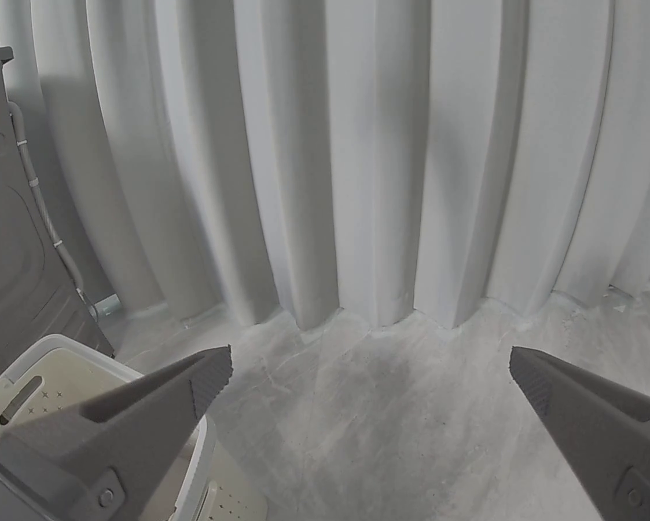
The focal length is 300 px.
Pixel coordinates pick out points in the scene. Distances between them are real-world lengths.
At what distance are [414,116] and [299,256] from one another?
39.5 centimetres

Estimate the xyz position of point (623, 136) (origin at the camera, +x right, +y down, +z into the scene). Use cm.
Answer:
(69.0, -25.5, 45.6)

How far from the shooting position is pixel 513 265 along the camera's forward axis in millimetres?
720

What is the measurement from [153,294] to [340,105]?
0.835 m

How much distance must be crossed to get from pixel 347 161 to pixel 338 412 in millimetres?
549

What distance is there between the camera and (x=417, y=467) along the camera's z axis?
0.534 m

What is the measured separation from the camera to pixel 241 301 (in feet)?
2.698

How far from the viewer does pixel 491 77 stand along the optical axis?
41.6 centimetres

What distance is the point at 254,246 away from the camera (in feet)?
2.526

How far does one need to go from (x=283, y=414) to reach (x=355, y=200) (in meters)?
0.504

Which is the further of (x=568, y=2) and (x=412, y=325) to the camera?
(x=412, y=325)

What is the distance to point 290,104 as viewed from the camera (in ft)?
1.690

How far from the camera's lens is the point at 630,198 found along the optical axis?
0.511 metres

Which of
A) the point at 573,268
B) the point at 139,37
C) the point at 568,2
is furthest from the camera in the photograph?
the point at 573,268

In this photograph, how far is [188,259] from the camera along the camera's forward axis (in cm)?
82.8

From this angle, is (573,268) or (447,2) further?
(573,268)

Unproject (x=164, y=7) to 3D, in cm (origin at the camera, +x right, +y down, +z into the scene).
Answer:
(-35.0, -48.7, 44.5)

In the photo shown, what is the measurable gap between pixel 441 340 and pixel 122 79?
100.0 centimetres

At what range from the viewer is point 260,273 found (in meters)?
0.819

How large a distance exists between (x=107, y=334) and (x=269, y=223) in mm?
688

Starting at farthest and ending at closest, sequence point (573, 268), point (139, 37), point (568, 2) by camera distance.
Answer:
point (573, 268) → point (139, 37) → point (568, 2)

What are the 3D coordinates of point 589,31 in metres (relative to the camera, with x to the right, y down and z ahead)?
(0.497, -0.413, 0.329)

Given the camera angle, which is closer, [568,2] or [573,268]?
[568,2]
